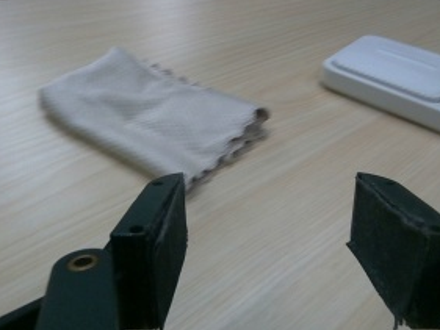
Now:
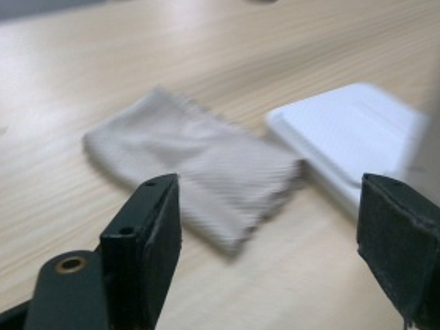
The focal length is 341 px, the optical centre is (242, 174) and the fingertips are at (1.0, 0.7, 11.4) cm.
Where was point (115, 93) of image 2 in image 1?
[78, 61]
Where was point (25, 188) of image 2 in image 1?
out of view
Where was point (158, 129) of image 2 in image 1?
[117, 84]
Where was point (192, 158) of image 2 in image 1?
[150, 109]
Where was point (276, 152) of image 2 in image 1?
[235, 103]
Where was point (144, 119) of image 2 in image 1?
[104, 76]
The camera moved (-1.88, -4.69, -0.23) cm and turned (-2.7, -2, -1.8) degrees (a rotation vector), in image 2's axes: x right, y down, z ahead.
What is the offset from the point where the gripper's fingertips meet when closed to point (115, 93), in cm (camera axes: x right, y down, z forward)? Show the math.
Match in image 1: (78, 61)
Lens distortion: small
With the camera's turn undone = (78, 61) rotated by (2.7, 2, 1.8) degrees = (94, 40)
Parallax in y = 40 − 93 = -53 px
Pixels from centre = 40 − 174 = -134 px
Depth = (focal length × move down − pixels from centre × move ahead) ÷ parallax = (341 × (-4.69) − (-134) × (-0.23)) ÷ (-53) = (-1599.29 − 30.82) ÷ (-53) = -1630.11 ÷ (-53) = 30.8 cm
Right of the camera ≈ -11.6 cm
Down from the camera ≈ -7.4 cm
Offset = (right, down, depth) − fingertips = (-11.6, -7.4, 30.8) − (1.0, 0.7, 11.4) = (-12.6, -8.1, 19.4) cm
Between the fingers? no
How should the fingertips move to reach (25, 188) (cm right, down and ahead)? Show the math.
Match in image 1: out of view, so can't triangulate
Estimated depth ≈ 22.4 cm
Right of the camera = (x − centre x) × depth ÷ focal length = (25 − 242) × 22.4 ÷ 341 = -14.3 cm
Down from the camera = (y − centre y) × depth ÷ focal length = (188 − 174) × 22.4 ÷ 341 = 0.9 cm
Offset = (right, down, depth) − fingertips = (-14.3, 0.9, 22.4) − (1.0, 0.7, 11.4) = (-15.3, 0.2, 11.0) cm
Between the fingers? no
